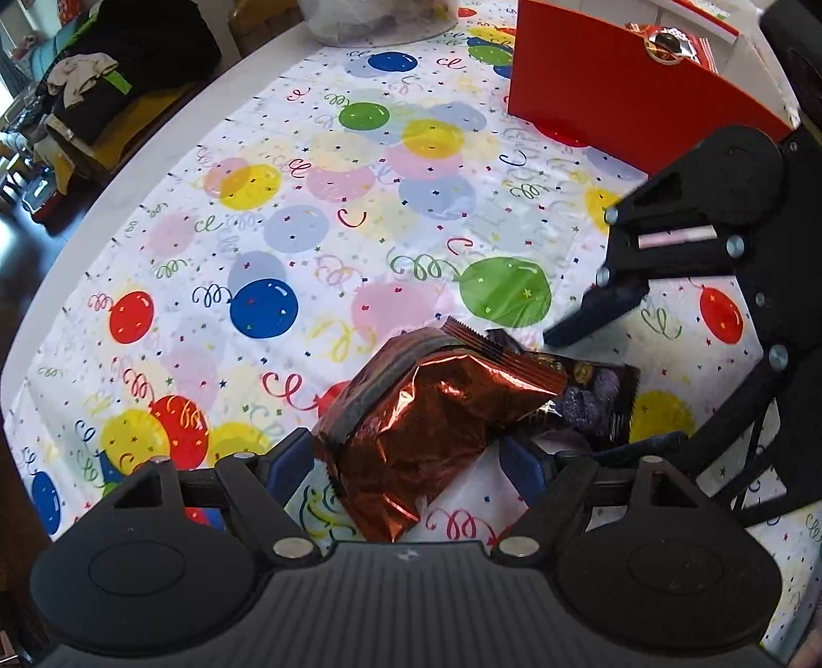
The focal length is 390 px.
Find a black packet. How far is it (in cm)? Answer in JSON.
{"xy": [596, 395], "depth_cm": 15.7}
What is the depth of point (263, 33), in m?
0.510
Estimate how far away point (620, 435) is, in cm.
15.4
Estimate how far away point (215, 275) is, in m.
0.229
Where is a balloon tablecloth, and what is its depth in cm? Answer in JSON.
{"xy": [307, 231], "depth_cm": 23.4}
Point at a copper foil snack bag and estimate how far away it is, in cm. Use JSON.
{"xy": [437, 421], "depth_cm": 13.2}
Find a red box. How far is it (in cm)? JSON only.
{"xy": [616, 113], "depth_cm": 21.2}
